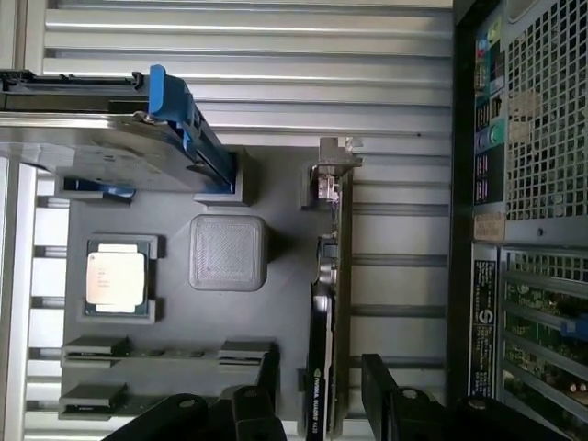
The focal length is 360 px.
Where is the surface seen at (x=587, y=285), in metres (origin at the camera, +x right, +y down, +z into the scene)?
(0.141, 0.029, 0.171)

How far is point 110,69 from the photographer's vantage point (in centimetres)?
28.5

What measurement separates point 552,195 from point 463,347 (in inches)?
5.11

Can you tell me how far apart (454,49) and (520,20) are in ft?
0.202

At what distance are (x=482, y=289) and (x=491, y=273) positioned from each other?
0.014 m

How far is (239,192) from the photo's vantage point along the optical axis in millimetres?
237

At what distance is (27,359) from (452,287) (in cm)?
32.8

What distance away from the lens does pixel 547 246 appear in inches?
7.51

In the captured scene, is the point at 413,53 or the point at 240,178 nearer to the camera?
the point at 240,178

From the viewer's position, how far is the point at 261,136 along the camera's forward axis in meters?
0.281

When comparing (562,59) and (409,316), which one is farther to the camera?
(409,316)

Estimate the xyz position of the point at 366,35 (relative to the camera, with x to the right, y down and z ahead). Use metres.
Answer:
(0.057, -0.149, 0.281)

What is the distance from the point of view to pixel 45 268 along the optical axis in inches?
10.99

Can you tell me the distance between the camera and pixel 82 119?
12.8 centimetres

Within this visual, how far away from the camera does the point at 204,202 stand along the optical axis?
254mm

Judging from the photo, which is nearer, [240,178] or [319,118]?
[240,178]

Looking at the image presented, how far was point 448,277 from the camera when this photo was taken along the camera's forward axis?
0.264 metres

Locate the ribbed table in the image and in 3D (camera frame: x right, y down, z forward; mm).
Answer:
[276, 73], at (-13, -118, 282)
